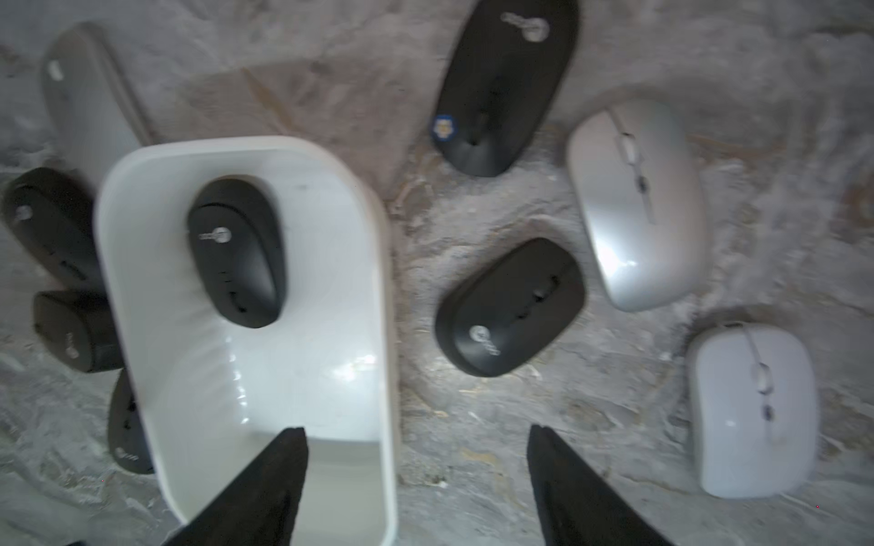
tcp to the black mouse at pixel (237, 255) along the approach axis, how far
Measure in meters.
roughly 0.117 m
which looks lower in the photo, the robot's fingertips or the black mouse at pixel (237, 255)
the robot's fingertips
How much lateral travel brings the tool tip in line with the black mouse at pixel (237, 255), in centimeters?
11.9 cm to the left
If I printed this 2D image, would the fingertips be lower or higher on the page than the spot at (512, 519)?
higher
